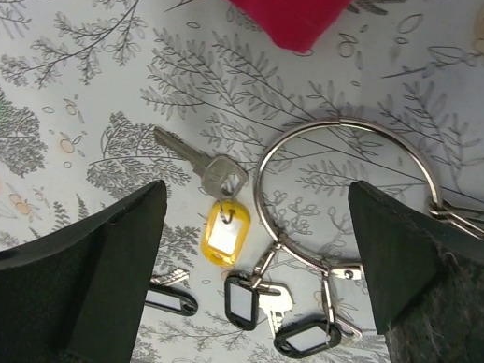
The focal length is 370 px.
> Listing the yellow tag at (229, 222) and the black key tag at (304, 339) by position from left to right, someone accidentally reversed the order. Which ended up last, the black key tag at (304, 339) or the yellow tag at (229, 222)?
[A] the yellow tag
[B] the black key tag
[A]
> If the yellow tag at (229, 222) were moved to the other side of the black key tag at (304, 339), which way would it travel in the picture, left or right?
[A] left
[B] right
[B]
